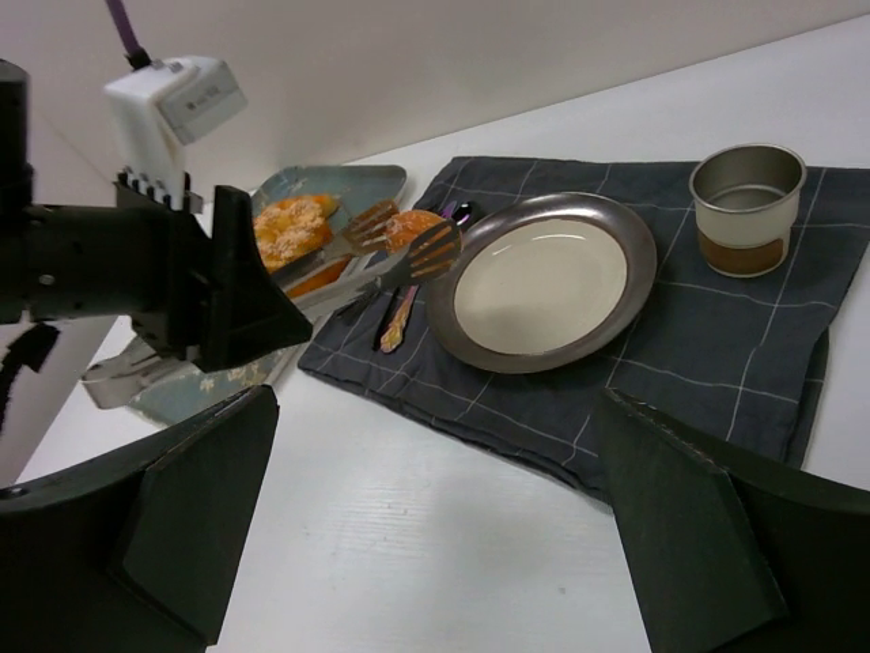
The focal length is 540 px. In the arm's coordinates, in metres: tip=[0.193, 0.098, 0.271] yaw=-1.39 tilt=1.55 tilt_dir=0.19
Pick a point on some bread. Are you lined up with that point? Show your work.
Bread: at (411, 229)
Spot straight below the gripper: (606, 606)
Gap right in the picture ≈ -0.070 m
Gap up in the picture ≈ 0.229 m
Picture right, in the arm's axes = (cos(yaw), sin(yaw)) = (cos(-1.39), sin(-1.39)) = (0.180, -0.984)
Picture up, in the arm's axes = (-sin(yaw), cos(yaw)) = (0.984, 0.180)
Move = gap right × picture right + gap up × picture up = -0.070 × (0.180, -0.984) + 0.229 × (0.984, 0.180) = (0.213, 0.110) m
Target = tip + move = (0.193, 0.098) + (0.213, 0.110) = (0.406, 0.208) m
Length of the move = √(0.213² + 0.110²) = 0.240 m
Lined up (within 0.02 m)? 0.240 ≥ 0.02, so no
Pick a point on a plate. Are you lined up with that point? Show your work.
Plate: at (639, 291)
Spot straight below the gripper: (606, 606)
Gap right in the picture ≈ 0.076 m
Gap up in the picture ≈ 0.226 m
Picture right, in the arm's axes = (cos(yaw), sin(yaw)) = (cos(-1.39), sin(-1.39)) = (0.180, -0.984)
Picture up, in the arm's axes = (-sin(yaw), cos(yaw)) = (0.984, 0.180)
Move = gap right × picture right + gap up × picture up = 0.076 × (0.180, -0.984) + 0.226 × (0.984, 0.180) = (0.236, -0.034) m
Target = tip + move = (0.193, 0.098) + (0.236, -0.034) = (0.429, 0.064) m
Length of the move = √(0.236² + (-0.034)²) = 0.238 m
Lined up (within 0.02 m)? 0.238 ≥ 0.02, so no
